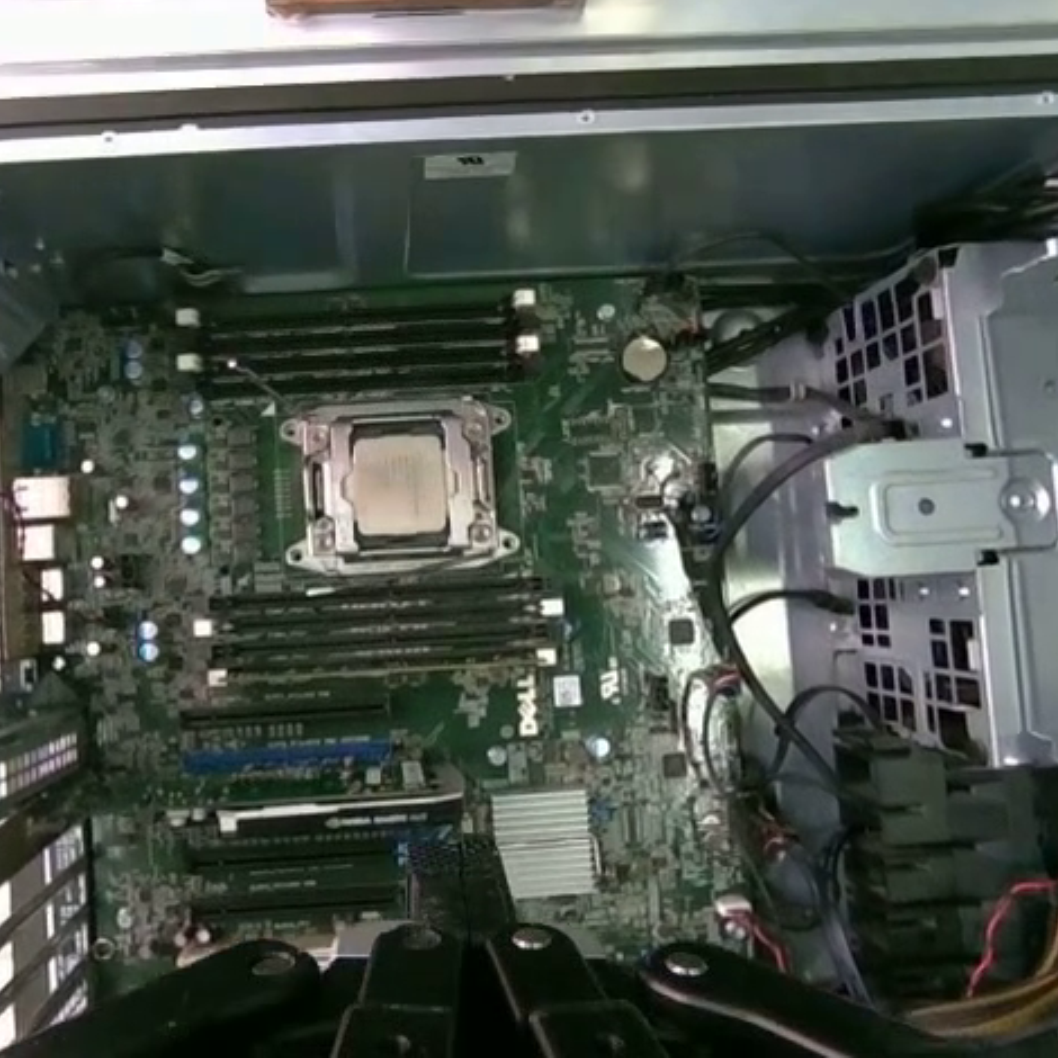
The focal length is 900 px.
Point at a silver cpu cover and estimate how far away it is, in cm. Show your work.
Location: (399, 496)
Opposite edges: (303, 491), (495, 482)
Size in pixels = sqrt((495 - 303)^2 + (491 - 482)^2) = 192 px
Real size: about 8.4 cm
Depth = focal length * real size / size in pixels = 900 * 8.4 / 192 = 39.4 cm
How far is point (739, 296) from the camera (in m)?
0.422
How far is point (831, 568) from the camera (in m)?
0.322
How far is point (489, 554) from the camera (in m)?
0.395
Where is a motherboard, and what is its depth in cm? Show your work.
Location: (374, 568)
Opposite edges: (45, 653), (696, 606)
Size in pixels = sqrt((696 - 45)^2 + (653 - 606)^2) = 653 px
Real size: about 28.5 cm
Depth = focal length * real size / size in pixels = 900 * 28.5 / 653 = 39.3 cm
